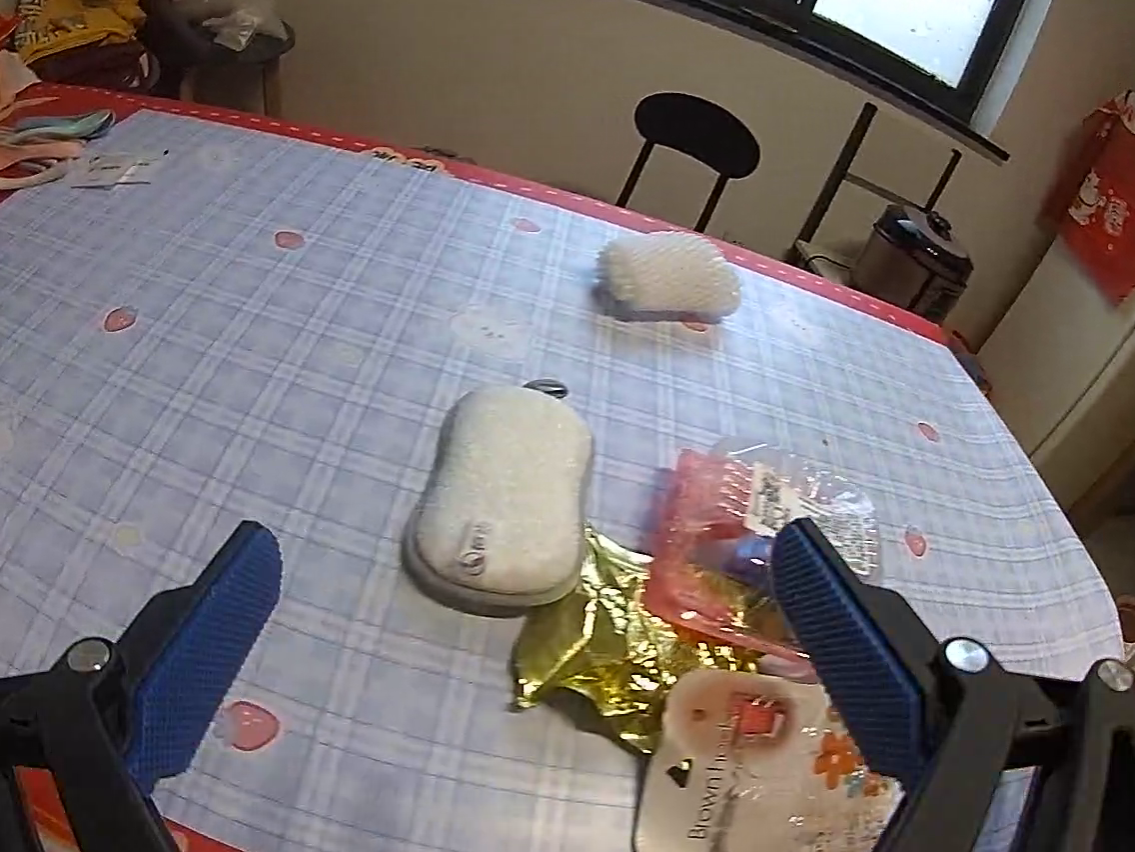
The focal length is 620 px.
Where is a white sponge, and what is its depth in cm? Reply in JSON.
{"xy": [668, 273], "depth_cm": 50.4}
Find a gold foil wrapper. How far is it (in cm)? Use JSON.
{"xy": [596, 643], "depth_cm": 27.2}
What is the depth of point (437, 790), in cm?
21.9
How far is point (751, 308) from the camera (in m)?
0.584
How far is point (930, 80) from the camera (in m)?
1.348
